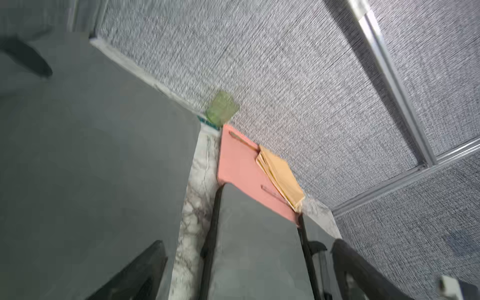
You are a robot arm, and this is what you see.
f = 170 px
Input: How far is the flat pink sleeve from where the picture was taken, in cm? A rough figure will do. Leave out the unit.
Output: 51
Input: How far is the flat pink sleeve displaced sideways from the gripper fingers, in cm? A rough figure will do. Leave out the unit. Count right as positive.
Output: -1
